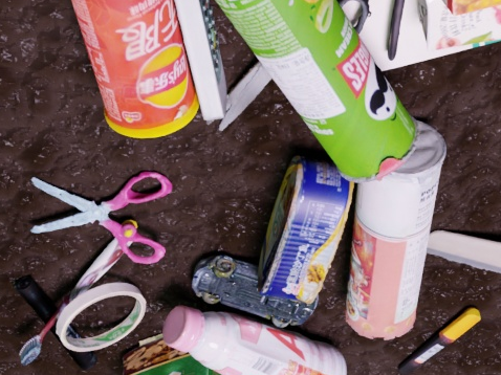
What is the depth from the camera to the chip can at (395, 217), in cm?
84.9
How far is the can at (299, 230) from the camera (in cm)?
83.4
